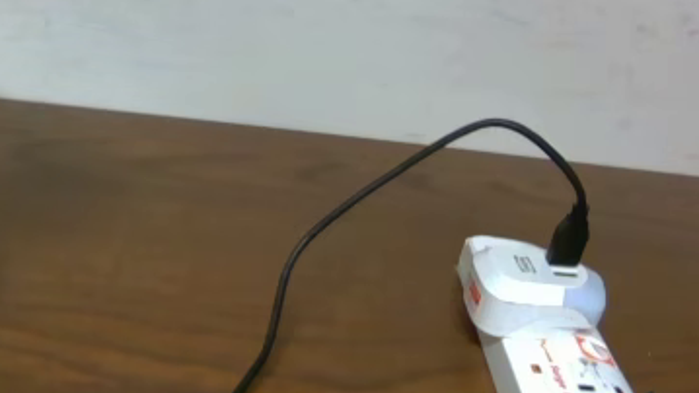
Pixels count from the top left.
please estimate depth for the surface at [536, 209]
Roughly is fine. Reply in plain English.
The z-distance from the camera to the surface at [536, 209] is 54 centimeters.
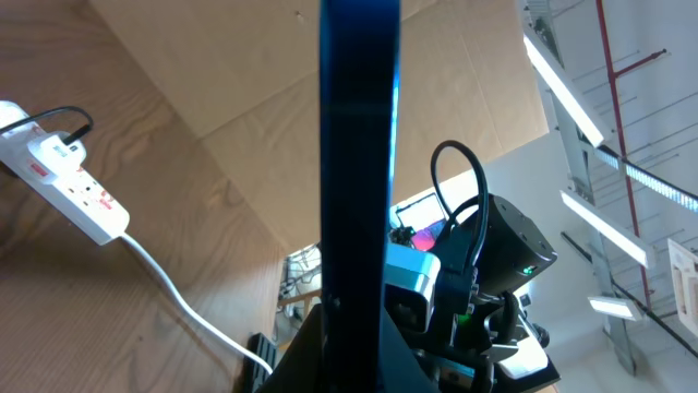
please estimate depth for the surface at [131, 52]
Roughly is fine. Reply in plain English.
The z-distance from the camera to the surface at [131, 52] is 78 centimeters.
